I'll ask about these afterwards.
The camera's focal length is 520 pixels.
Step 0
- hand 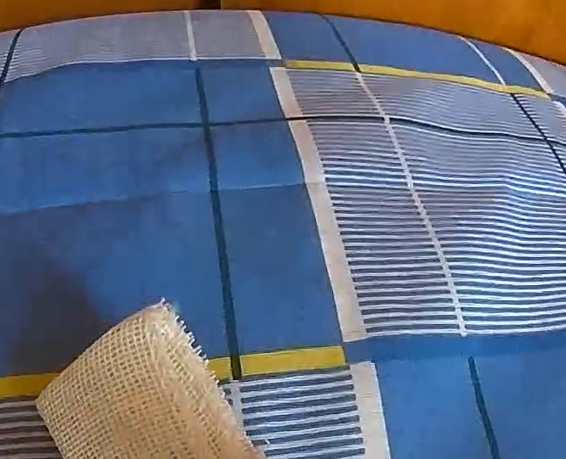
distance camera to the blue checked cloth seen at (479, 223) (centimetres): 20.6
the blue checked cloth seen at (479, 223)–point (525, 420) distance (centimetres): 8.3
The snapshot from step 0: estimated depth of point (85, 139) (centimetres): 20.5
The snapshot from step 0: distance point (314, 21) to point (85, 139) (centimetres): 16.5
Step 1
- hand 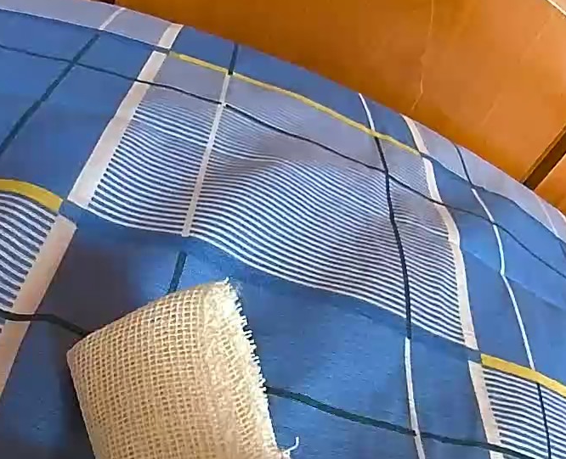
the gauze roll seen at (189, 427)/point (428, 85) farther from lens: point (428, 85)
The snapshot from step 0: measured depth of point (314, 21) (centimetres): 30.0
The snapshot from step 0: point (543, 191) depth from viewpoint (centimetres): 23.0
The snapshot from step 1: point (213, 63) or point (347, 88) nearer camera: point (213, 63)
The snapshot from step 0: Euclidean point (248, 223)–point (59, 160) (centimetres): 8.1
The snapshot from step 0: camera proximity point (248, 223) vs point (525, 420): point (525, 420)
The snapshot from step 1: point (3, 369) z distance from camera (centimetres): 12.0
